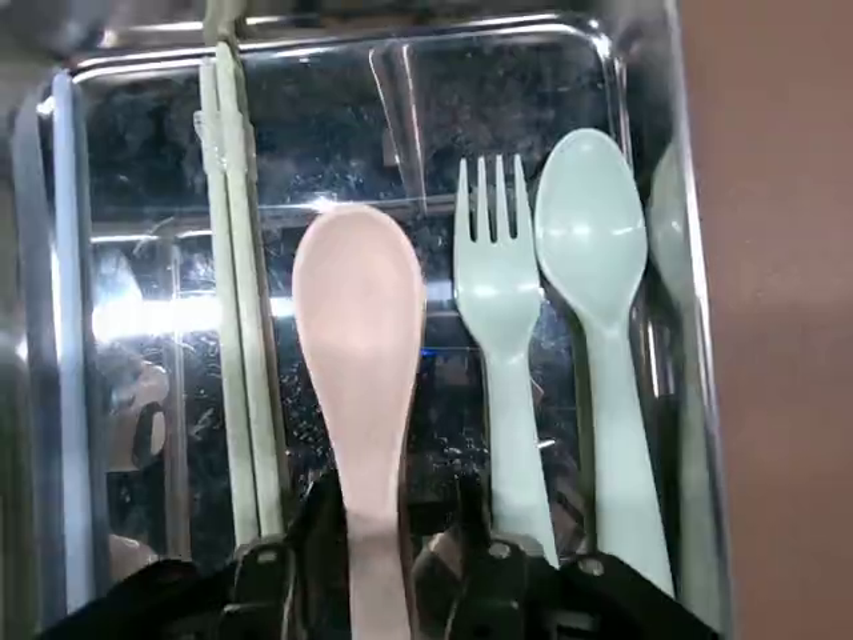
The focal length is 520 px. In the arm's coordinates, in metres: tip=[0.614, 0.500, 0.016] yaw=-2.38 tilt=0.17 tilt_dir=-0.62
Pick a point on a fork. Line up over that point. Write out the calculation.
Fork: pixel (503, 360)
Where the gripper would land: (399, 503)
Gap right in the picture ≈ 0.031 m
Gap up in the picture ≈ 0.042 m
Picture right, in the arm's axes = (cos(yaw), sin(yaw)) = (cos(-2.38), sin(-2.38)) = (-0.724, -0.690)
Picture up, in the arm's axes = (-sin(yaw), cos(yaw)) = (0.690, -0.724)
Move = gap right × picture right + gap up × picture up = 0.031 × (-0.724, -0.690) + 0.042 × (0.690, -0.724) = (0.007, -0.052) m
Goal = tip + move = (0.614, 0.500) + (0.007, -0.052) = (0.621, 0.448) m
Length of the move = √(0.007² + (-0.052)²) = 0.052 m
Lined up to begin with (within 0.02 m)? 0.052 ≥ 0.02, so no
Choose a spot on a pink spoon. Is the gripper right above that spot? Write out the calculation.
Pink spoon: pixel (356, 322)
Where the gripper would land: (399, 503)
Gap right in the picture ≈ -0.010 m
Gap up in the picture ≈ 0.054 m
Picture right, in the arm's axes = (cos(yaw), sin(yaw)) = (cos(-2.38), sin(-2.38)) = (-0.724, -0.690)
Picture up, in the arm's axes = (-sin(yaw), cos(yaw)) = (0.690, -0.724)
Move = gap right × picture right + gap up × picture up = -0.010 × (-0.724, -0.690) + 0.054 × (0.690, -0.724) = (0.044, -0.032) m
Goal = tip + move = (0.614, 0.500) + (0.044, -0.032) = (0.658, 0.468) m
Length of the move = √(0.044² + (-0.032)²) = 0.054 m
Lined up (within 0.02 m)? 0.054 ≥ 0.02, so no
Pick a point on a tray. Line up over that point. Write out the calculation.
Tray: pixel (711, 400)
Where the gripper would land: (399, 503)
Gap right in the picture ≈ 0.088 m
Gap up in the picture ≈ 0.031 m
Picture right, in the arm's axes = (cos(yaw), sin(yaw)) = (cos(-2.38), sin(-2.38)) = (-0.724, -0.690)
Picture up, in the arm's axes = (-sin(yaw), cos(yaw)) = (0.690, -0.724)
Move = gap right × picture right + gap up × picture up = 0.088 × (-0.724, -0.690) + 0.031 × (0.690, -0.724) = (-0.042, -0.083) m
Goal = tip + move = (0.614, 0.500) + (-0.042, -0.083) = (0.572, 0.417) m
Length of the move = √((-0.042)² + (-0.083)²) = 0.093 m
Lined up to begin with (within 0.02 m)? 0.093 ≥ 0.02, so no
